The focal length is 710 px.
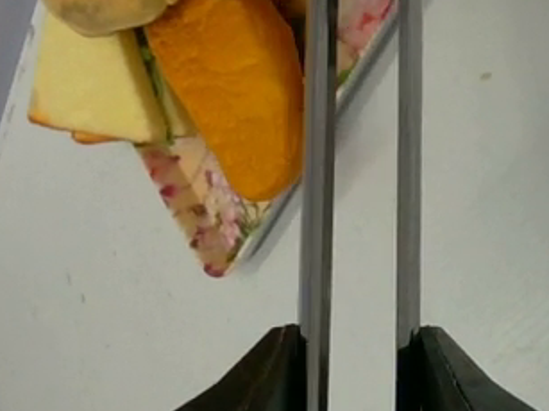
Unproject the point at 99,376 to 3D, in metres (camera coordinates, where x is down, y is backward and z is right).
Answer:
(0.129, -0.545, -0.130)

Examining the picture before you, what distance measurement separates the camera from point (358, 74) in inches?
11.80

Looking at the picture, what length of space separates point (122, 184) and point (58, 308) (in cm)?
16.4

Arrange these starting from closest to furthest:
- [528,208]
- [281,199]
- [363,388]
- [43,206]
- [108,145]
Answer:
[528,208]
[363,388]
[281,199]
[108,145]
[43,206]

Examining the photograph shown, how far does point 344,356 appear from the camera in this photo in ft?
1.065

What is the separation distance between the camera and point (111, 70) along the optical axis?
367mm

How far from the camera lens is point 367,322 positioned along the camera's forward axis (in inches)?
12.23

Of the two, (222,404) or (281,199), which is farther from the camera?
(281,199)

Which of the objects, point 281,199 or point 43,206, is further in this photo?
point 43,206

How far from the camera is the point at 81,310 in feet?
1.834

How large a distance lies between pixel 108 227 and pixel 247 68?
0.810 feet

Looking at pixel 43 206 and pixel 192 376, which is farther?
pixel 43 206

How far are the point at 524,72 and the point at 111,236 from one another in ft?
1.115

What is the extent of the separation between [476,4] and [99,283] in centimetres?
36.4

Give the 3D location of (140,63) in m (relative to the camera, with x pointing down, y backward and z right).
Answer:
(-0.072, -0.368, -0.067)

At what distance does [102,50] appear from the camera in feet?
1.198

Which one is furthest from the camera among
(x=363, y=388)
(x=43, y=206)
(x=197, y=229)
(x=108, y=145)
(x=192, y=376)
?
(x=43, y=206)

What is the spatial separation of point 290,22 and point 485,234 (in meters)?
0.131

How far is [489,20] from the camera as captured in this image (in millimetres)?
250

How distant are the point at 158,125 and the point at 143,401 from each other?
0.206 m

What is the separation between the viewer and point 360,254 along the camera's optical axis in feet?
1.022

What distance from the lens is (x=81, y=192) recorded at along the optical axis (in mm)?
541

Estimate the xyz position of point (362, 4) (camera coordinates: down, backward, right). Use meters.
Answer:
(-0.084, -0.295, 0.037)
